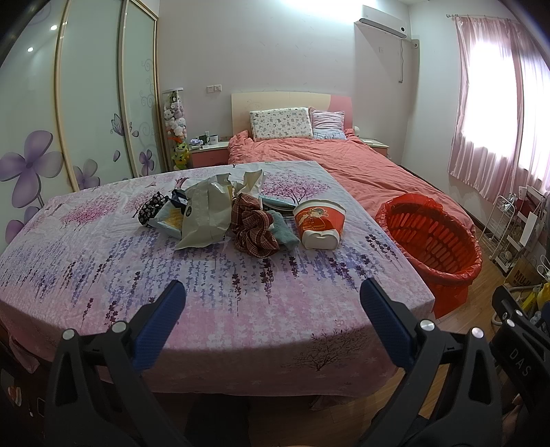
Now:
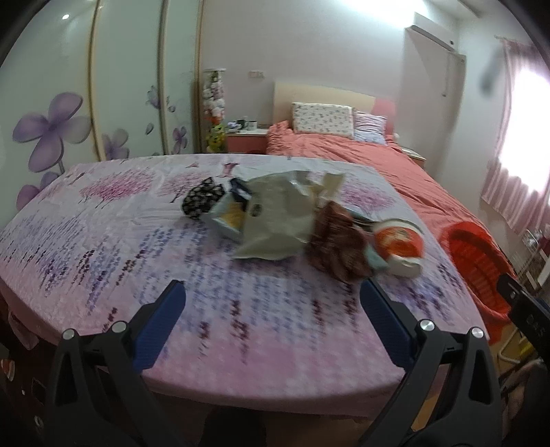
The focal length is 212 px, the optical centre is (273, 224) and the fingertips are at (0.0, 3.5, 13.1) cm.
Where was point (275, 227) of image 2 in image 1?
[201, 221]
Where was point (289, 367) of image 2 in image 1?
[210, 325]
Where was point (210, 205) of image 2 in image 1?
[156, 212]
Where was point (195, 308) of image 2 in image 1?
[146, 289]
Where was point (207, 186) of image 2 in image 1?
[155, 199]
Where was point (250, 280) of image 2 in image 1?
[186, 264]
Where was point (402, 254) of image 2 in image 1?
[315, 229]
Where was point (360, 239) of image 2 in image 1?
[262, 219]
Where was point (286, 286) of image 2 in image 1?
[213, 266]
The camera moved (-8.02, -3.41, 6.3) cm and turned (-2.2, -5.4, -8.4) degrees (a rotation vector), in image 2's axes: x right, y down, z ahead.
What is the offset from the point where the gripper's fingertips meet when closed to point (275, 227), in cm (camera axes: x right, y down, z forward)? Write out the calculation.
Same point in image 1: (201, 221)
Lens distortion: too large to triangulate
Depth ≈ 25.7 cm
Right of the camera = (x - centre x) × depth / focal length = (275 - 273) × 25.7 / 212 = 0.2 cm
Down from the camera = (y - centre y) × depth / focal length = (227 - 224) × 25.7 / 212 = 0.4 cm
From the fingertips = (right, down, depth) - fingertips = (0.2, 0.4, 25.7) - (0.0, 3.5, 13.1) = (0.2, -3.1, 12.6) cm
Between the fingers? no
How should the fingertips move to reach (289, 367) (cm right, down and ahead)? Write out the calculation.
Same point in image 1: (210, 325)
Lens distortion: too large to triangulate
Depth ≈ 15.8 cm
Right of the camera ≈ 1.5 cm
Down from the camera ≈ 12.7 cm
From the fingertips = (right, down, depth) - fingertips = (1.5, 12.7, 15.8) - (0.0, 3.5, 13.1) = (1.5, 9.2, 2.7) cm
Between the fingers? no
